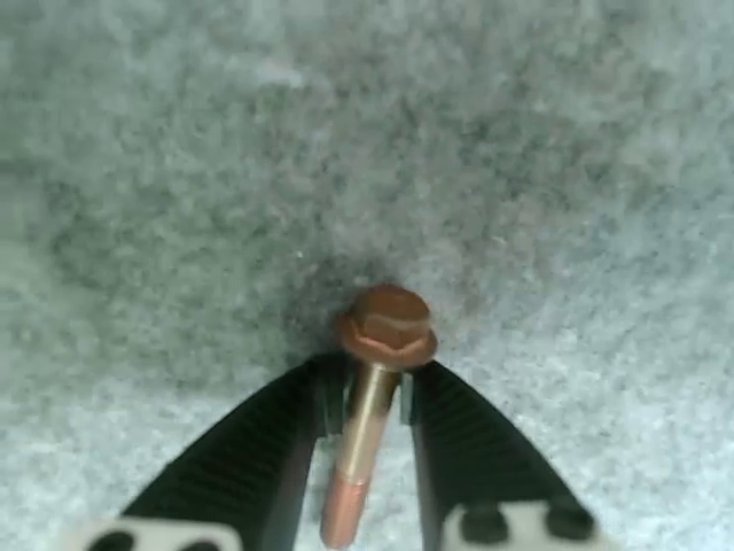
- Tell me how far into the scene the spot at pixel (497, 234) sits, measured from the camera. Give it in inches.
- The depth is 4.5in.
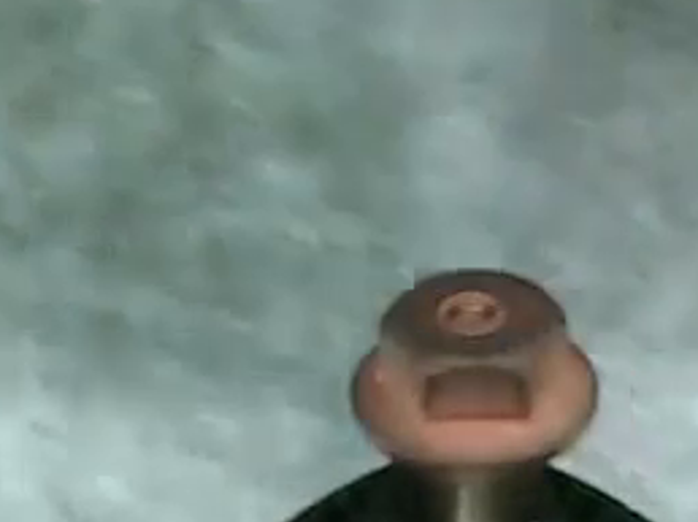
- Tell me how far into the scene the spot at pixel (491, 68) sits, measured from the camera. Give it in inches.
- The depth is 4.8in.
